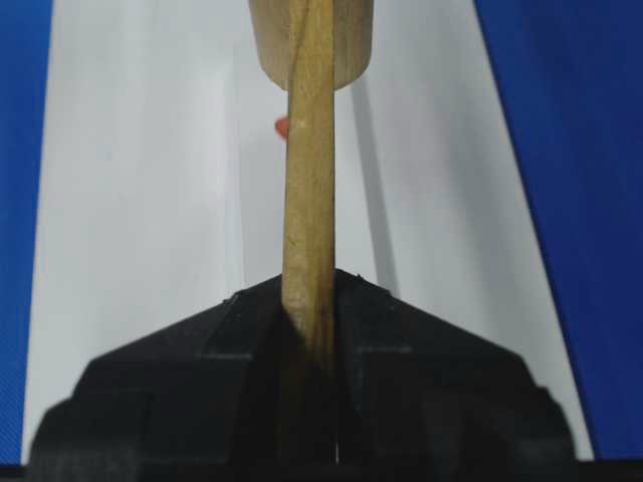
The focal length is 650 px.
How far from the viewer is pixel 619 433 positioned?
0.270 m

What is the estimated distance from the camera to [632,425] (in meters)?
0.272

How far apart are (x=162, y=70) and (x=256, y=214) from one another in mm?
100

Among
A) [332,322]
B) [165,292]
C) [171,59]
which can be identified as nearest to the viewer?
[332,322]

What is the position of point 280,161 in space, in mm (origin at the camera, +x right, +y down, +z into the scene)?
(-16, -39, 282)

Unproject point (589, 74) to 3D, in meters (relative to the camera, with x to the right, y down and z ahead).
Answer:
(0.146, -0.095, 0.351)

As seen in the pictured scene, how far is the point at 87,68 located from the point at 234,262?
125 mm

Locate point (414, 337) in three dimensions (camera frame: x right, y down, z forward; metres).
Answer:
(0.014, 0.013, 0.094)

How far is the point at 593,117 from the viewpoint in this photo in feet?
1.112

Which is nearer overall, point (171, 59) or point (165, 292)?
point (165, 292)

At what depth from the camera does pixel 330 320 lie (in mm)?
126

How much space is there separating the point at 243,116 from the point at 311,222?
0.565 ft

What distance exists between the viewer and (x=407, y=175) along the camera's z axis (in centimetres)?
30.7

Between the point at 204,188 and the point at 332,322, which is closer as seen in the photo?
the point at 332,322

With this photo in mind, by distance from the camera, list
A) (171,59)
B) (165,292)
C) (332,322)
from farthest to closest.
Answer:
(171,59), (165,292), (332,322)

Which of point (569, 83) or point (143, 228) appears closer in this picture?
point (143, 228)

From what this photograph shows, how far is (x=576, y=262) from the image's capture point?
0.989 feet

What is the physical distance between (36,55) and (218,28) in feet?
0.294

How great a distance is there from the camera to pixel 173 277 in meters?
0.273

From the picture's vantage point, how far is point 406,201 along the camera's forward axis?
301mm

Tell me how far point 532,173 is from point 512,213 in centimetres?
2.9

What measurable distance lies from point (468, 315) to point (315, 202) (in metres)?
0.167

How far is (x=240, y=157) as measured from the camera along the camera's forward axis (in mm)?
281
